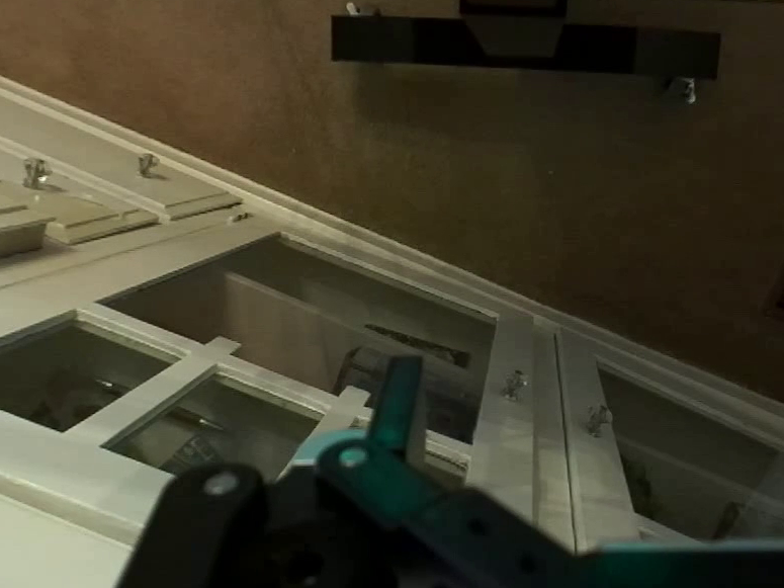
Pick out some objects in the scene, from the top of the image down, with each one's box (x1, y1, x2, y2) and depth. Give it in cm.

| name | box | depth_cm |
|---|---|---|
| black metal bar | [332, 16, 720, 79] | 120.1 |
| glass cabinet knob | [23, 158, 52, 189] | 88.9 |

